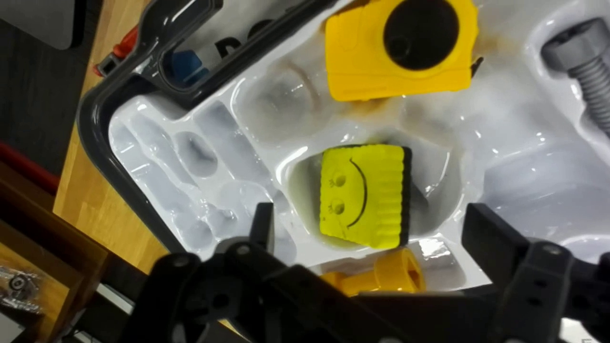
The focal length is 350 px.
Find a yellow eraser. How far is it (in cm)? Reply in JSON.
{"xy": [364, 195], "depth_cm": 16.6}
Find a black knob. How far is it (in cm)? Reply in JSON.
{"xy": [405, 53], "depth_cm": 14.3}
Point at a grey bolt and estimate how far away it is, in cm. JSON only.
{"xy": [586, 62], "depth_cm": 13.1}
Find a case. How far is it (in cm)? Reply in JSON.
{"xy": [285, 109], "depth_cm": 18.0}
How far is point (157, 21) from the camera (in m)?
0.171
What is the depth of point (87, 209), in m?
0.477
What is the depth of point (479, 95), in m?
0.168
